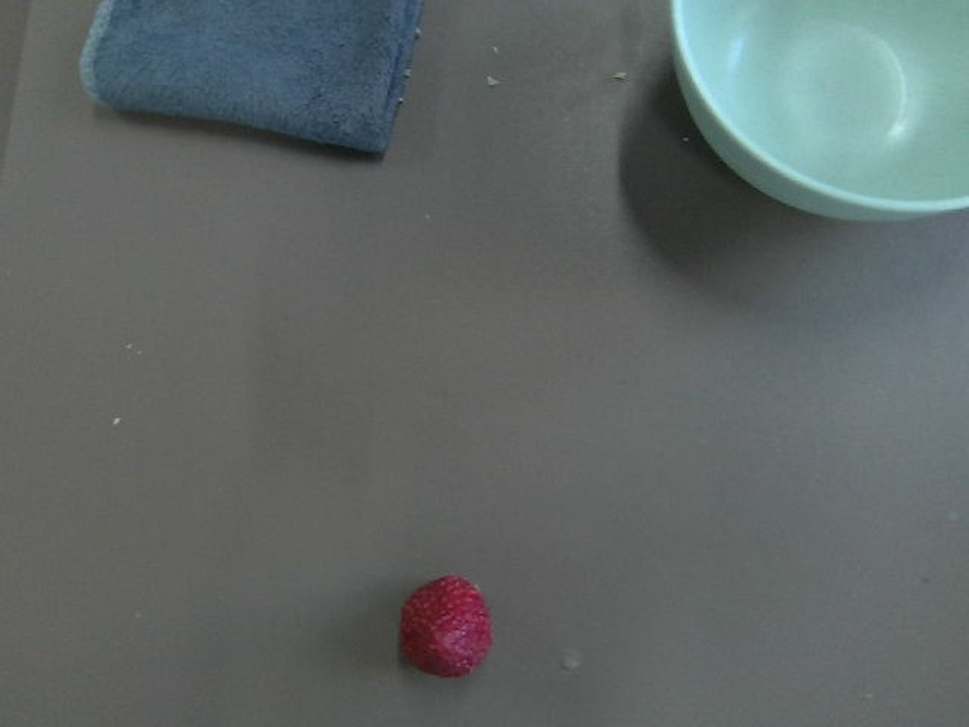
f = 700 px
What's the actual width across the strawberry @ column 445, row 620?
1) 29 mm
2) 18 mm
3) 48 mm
1

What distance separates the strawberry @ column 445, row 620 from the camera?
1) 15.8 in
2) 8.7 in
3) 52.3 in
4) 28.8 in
2

